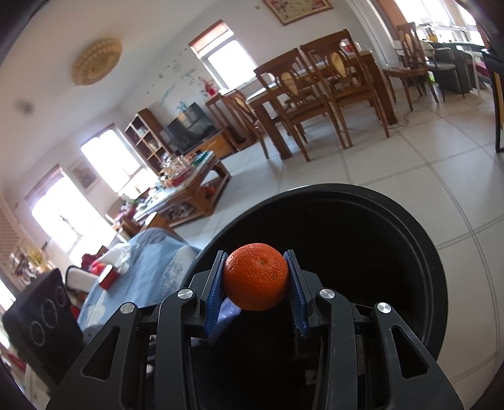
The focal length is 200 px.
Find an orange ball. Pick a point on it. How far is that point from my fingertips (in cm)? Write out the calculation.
Where the fingertips would meet: at (253, 265), depth ~ 12.9 cm
Orange ball: at (256, 271), depth ~ 10.5 cm
Forward = object depth - fingertip depth = 10.5 - 12.9 = -2.4 cm
Right of the fingertips ~ 0.1 cm
Down from the fingertips ~ -0.4 cm
Total distance = sqrt(forward**2 + right**2 + down**2) = sqrt((-2.4)**2 + 0.1**2 + (-0.4)**2) = 2.4 cm
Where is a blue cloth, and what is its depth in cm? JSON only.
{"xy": [160, 261], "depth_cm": 36.5}
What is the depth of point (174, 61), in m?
3.009
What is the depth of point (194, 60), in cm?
298.3
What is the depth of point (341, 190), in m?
0.216
